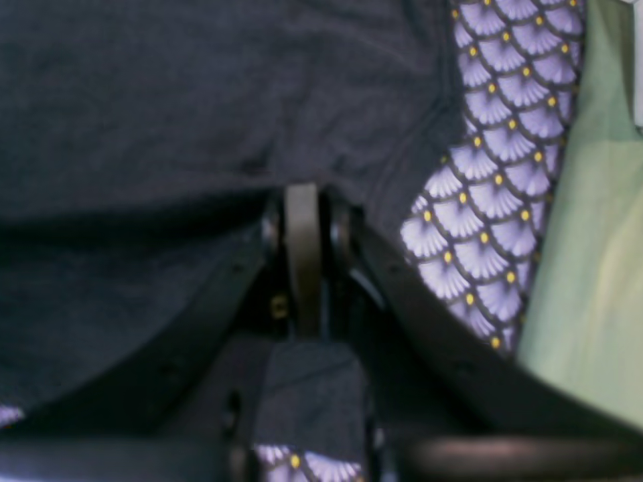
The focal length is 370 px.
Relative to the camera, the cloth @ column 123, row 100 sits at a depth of 8 in.
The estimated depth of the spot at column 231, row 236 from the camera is 8 in.
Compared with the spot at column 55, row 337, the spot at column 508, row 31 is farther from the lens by 3 in.
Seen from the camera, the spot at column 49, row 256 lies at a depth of 7 in.
